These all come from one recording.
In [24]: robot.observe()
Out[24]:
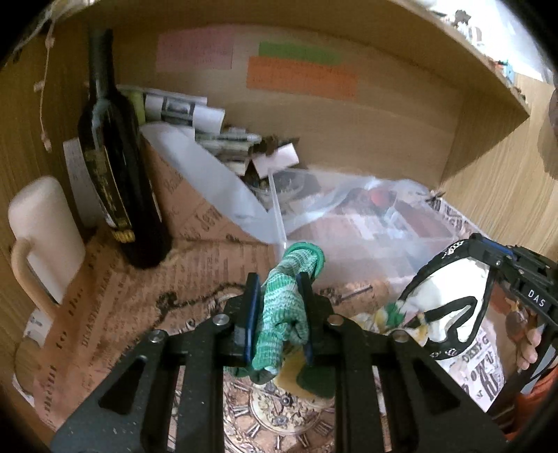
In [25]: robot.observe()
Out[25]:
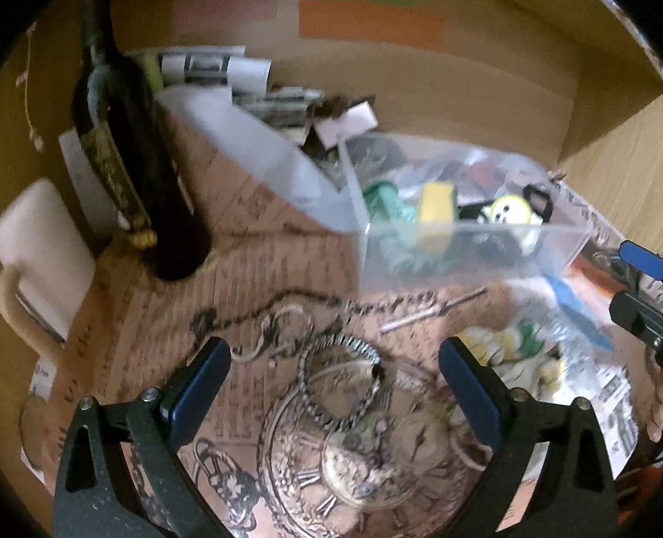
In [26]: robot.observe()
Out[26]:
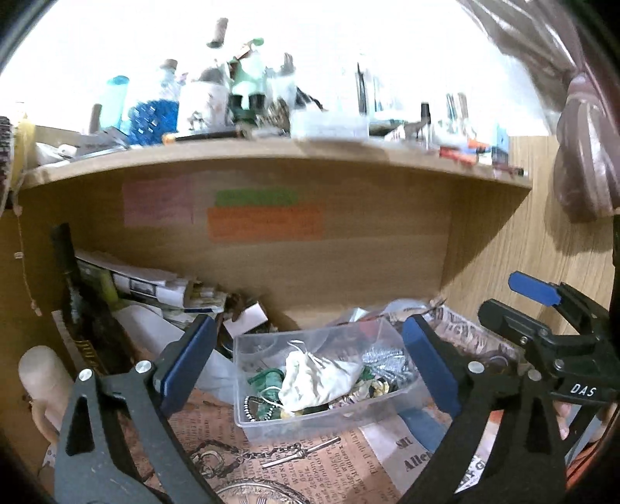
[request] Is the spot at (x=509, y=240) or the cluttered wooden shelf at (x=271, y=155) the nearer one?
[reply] The cluttered wooden shelf at (x=271, y=155) is closest.
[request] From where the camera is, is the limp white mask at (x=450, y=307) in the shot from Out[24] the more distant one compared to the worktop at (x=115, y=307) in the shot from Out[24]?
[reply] no
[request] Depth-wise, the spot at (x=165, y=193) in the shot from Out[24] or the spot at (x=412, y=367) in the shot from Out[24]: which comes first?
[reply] It looks like the spot at (x=412, y=367) in the shot from Out[24] is nearer.
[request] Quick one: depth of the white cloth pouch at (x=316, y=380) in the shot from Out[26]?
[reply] Roughly 9.5 in from the viewpoint.
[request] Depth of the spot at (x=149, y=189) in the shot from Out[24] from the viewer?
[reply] Looks like 8.3 in.
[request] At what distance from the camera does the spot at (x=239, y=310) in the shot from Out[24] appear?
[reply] 3.3 in.
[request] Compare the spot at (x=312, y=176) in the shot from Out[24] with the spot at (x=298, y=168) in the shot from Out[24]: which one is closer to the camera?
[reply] The spot at (x=312, y=176) in the shot from Out[24], by the look of it.
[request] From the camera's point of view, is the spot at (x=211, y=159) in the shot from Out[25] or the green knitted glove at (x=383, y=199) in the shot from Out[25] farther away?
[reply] Looks like the green knitted glove at (x=383, y=199) in the shot from Out[25].
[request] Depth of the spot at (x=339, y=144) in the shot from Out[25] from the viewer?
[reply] 8.9 in from the camera.
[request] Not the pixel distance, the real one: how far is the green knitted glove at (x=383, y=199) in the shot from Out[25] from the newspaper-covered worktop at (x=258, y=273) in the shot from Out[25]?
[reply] Roughly 5.2 in in a straight line.
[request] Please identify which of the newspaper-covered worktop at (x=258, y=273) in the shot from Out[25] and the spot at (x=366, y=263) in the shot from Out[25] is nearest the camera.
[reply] That would be the spot at (x=366, y=263) in the shot from Out[25].
